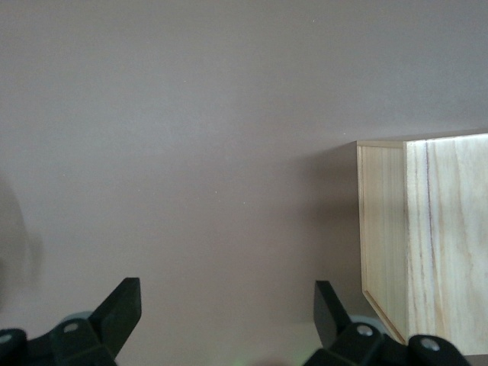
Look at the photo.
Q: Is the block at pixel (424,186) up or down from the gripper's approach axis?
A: up
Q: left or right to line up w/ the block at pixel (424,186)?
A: right
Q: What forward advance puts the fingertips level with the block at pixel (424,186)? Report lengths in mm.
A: 264 mm
